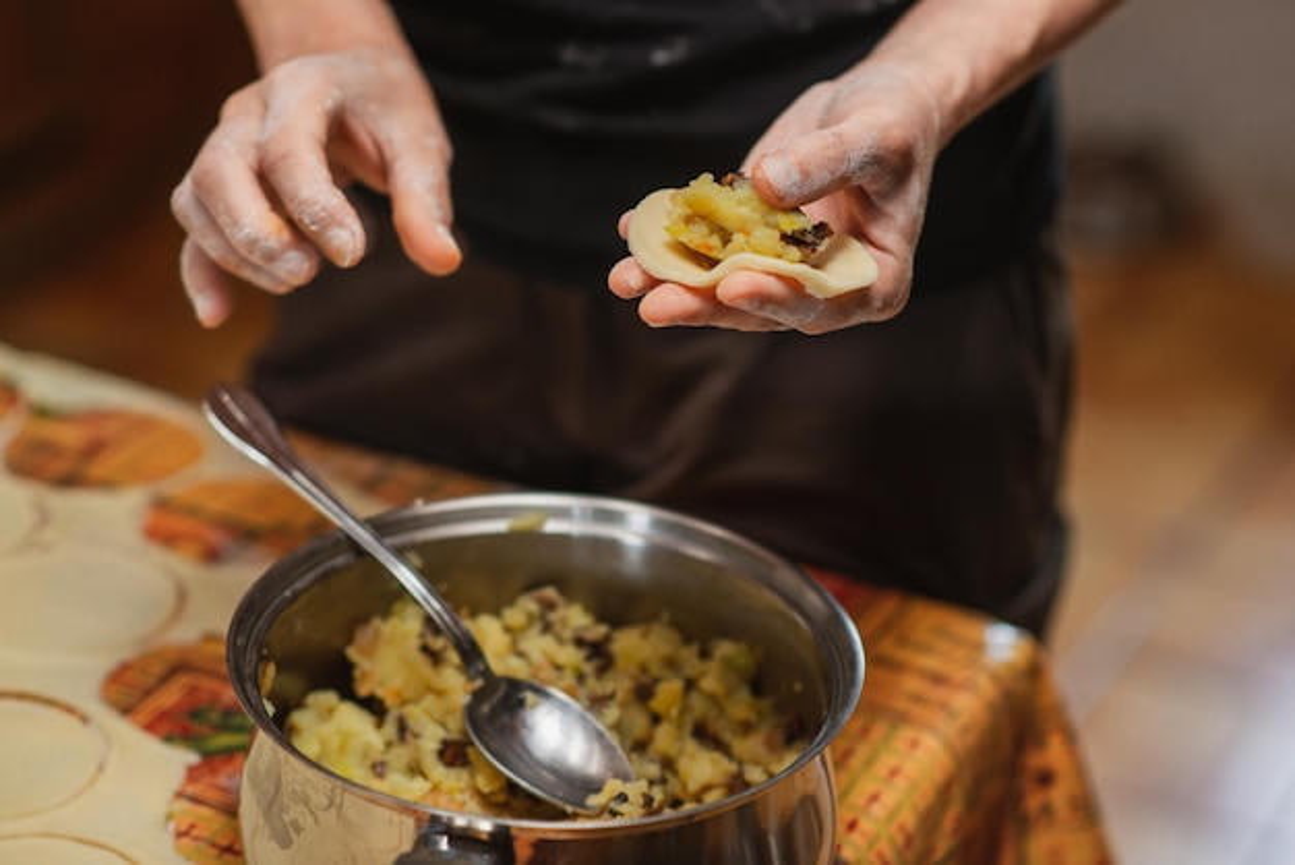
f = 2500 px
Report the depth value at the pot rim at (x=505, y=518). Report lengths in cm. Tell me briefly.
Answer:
Around 83.4 cm.
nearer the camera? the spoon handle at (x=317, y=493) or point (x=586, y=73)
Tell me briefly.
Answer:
the spoon handle at (x=317, y=493)
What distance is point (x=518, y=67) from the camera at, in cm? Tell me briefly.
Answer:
It's about 99.8 cm away.
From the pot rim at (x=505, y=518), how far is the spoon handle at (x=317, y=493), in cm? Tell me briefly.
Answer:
About 6.6 cm.
